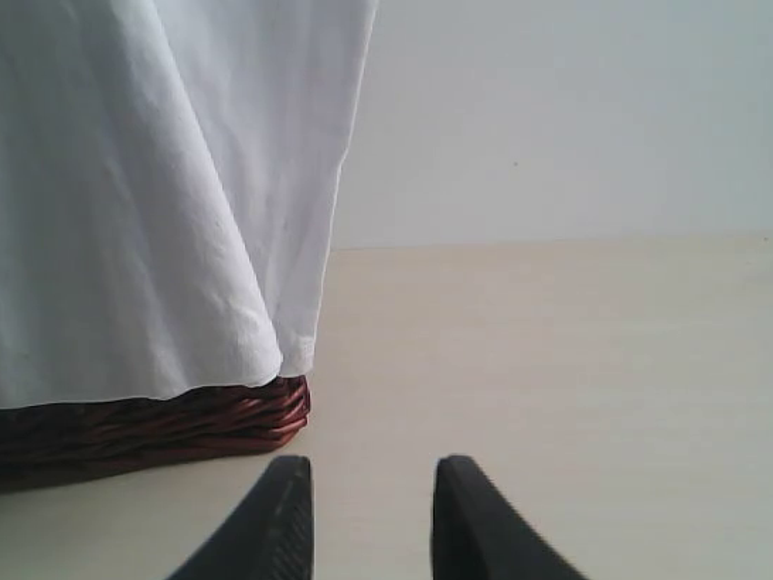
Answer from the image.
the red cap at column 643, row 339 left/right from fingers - not found
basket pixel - column 119, row 426
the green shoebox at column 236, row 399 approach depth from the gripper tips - no green shoebox in this image
